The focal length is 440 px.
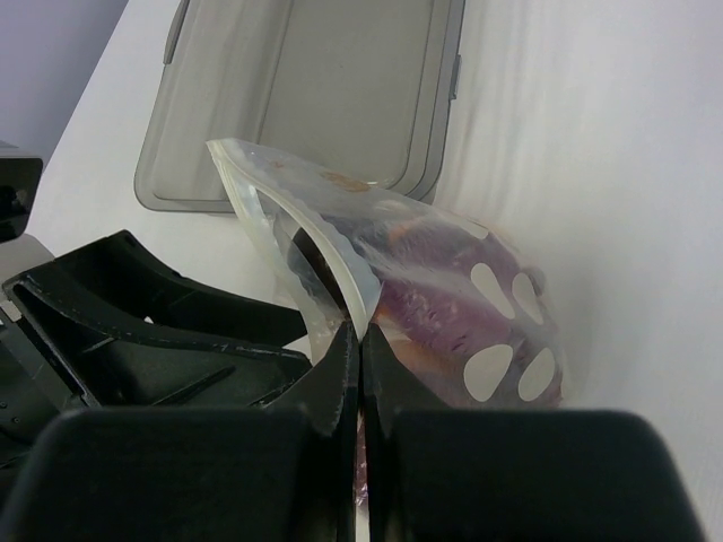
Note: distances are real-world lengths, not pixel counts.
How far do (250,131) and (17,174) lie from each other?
34.3 cm

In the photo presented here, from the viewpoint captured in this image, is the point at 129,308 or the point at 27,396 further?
the point at 129,308

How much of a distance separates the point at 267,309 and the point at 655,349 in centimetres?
27.9

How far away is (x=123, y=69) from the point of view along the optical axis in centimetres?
63.9

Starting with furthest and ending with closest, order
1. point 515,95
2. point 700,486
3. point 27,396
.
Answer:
1. point 515,95
2. point 700,486
3. point 27,396

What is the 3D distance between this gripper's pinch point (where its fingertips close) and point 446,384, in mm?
57

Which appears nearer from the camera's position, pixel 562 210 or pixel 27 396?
pixel 27 396

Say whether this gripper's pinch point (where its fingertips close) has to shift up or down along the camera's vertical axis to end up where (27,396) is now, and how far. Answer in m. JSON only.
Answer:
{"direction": "down", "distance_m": 0.034}

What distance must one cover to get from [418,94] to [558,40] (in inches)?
5.42

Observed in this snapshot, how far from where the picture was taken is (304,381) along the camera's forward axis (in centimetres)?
9.4

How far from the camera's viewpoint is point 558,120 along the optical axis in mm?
390

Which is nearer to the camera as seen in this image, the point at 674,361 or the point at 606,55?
the point at 674,361

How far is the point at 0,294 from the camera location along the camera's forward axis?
173 mm

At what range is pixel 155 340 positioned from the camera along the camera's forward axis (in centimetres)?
18.0

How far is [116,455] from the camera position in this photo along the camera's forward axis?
0.032 m

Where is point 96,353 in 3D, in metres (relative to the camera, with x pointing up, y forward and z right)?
(-0.032, 0.179, -0.110)

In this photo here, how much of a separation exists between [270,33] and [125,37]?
27.2 centimetres

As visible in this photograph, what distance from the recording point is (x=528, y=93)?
0.407 meters

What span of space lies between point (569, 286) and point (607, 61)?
8.21 inches

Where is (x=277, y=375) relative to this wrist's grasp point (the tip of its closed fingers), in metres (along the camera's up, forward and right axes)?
(-0.026, 0.051, -0.038)

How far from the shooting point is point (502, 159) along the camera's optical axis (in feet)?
1.310

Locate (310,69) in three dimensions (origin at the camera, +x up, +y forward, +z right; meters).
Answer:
(0.238, 0.508, -0.065)

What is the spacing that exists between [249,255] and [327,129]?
16.0cm

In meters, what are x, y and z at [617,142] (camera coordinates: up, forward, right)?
(0.112, 0.367, 0.211)

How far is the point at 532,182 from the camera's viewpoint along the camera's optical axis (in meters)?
0.384

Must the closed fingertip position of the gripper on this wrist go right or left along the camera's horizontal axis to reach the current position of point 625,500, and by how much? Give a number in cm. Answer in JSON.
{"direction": "right", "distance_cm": 2.0}

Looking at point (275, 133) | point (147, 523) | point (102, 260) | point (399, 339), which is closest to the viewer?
point (147, 523)
